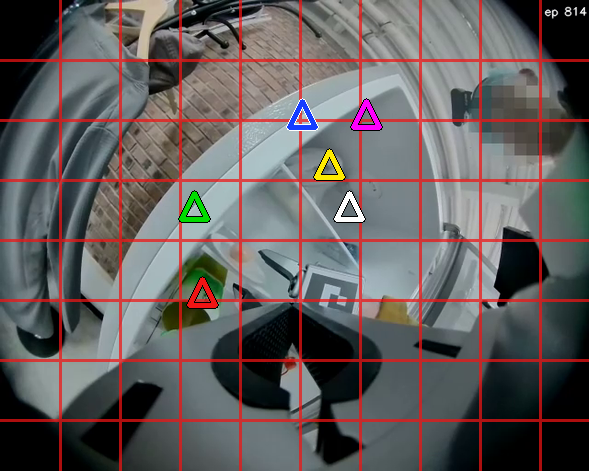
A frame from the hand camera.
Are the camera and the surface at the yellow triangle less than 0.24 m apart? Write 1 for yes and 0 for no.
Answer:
0
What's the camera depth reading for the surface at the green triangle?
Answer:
0.077 m.
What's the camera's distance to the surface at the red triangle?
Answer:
0.204 m.
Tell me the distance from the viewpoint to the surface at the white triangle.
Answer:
0.533 m.
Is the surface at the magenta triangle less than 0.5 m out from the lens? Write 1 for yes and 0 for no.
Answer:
1
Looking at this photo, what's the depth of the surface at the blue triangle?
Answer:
0.088 m.
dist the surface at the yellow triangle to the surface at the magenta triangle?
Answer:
0.147 m.
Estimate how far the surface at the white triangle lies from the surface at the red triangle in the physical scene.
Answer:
0.550 m.
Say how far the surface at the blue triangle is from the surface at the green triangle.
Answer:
0.104 m.
